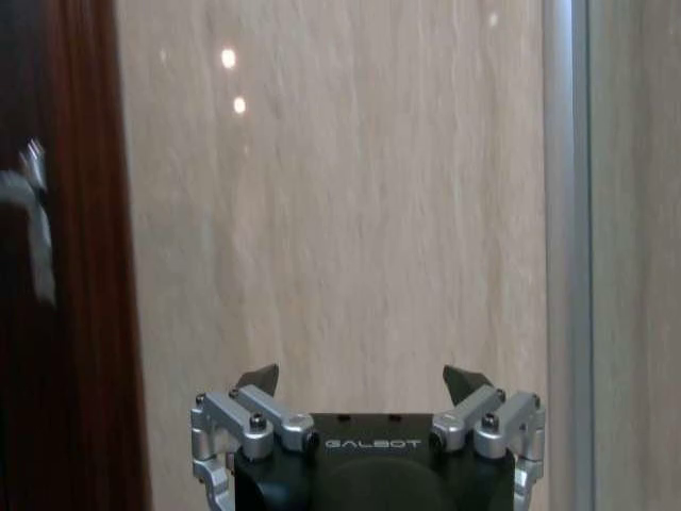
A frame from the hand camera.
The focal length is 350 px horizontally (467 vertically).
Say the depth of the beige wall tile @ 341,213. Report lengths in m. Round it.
0.37 m
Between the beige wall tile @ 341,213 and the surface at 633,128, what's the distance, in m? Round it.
0.34 m
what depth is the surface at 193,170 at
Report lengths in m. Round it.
0.34 m
